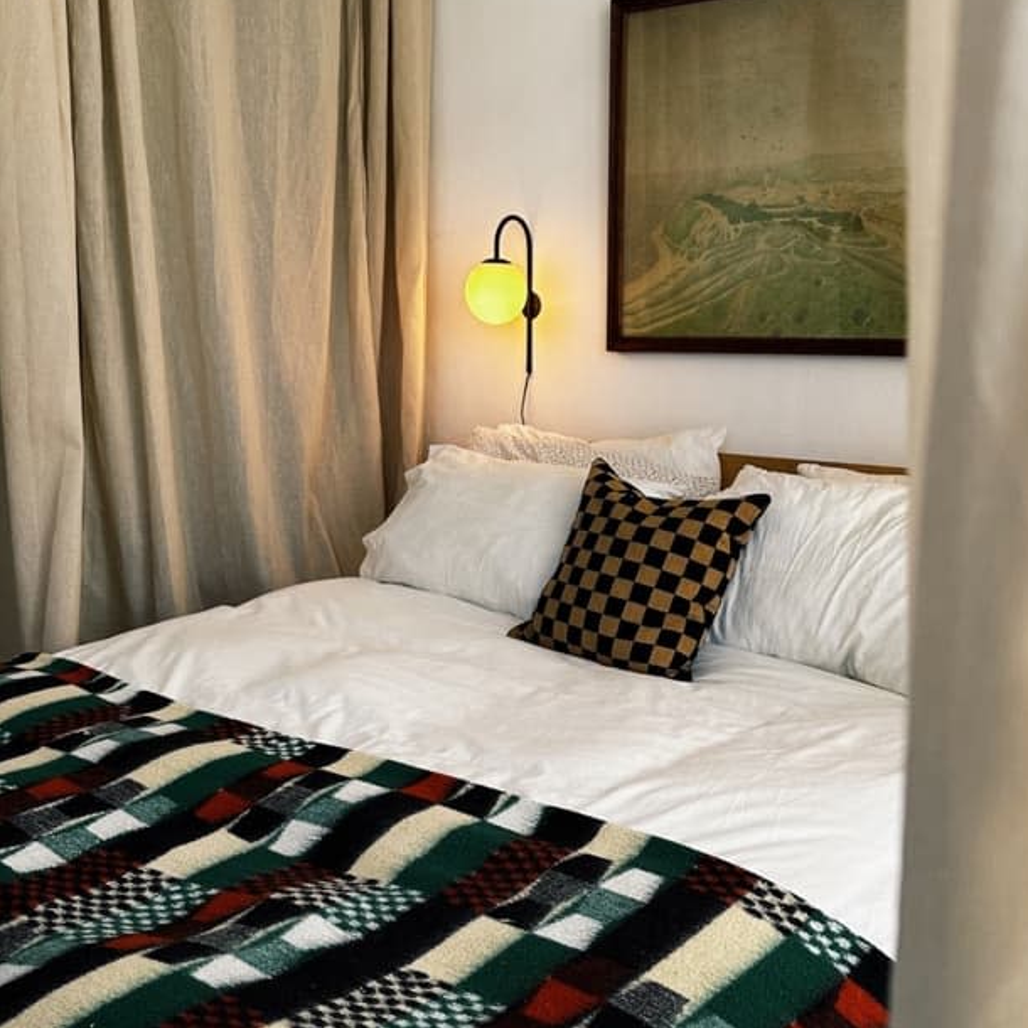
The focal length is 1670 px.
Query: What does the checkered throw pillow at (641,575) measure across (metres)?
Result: 0.40 meters
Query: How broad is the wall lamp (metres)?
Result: 0.18 meters
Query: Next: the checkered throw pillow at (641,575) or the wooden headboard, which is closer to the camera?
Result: the checkered throw pillow
